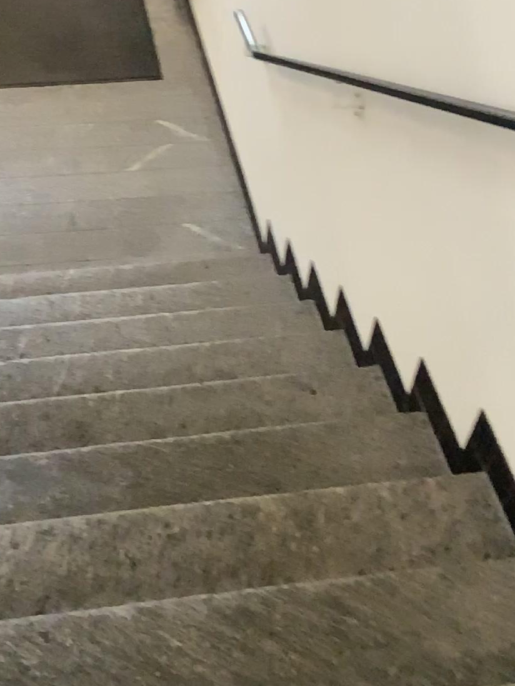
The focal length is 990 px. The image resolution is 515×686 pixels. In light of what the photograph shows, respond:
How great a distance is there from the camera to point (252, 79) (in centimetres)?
387

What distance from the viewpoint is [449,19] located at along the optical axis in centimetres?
215

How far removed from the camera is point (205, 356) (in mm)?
3115

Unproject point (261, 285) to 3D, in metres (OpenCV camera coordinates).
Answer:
(0.02, -0.22, 3.84)

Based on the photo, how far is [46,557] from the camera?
6.63ft

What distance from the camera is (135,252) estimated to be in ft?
13.7

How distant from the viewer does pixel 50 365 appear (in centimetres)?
303

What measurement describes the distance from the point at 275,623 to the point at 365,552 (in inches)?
12.7

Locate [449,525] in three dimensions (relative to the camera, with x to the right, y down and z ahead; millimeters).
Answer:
(397, 378, 2098)

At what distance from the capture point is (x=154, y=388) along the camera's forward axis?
2872 millimetres

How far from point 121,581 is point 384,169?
1287 mm

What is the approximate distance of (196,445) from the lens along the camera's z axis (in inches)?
99.6

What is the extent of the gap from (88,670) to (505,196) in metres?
1.19

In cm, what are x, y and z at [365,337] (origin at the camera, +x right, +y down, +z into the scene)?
(31, -2, 289)

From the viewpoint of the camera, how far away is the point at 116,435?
257 centimetres
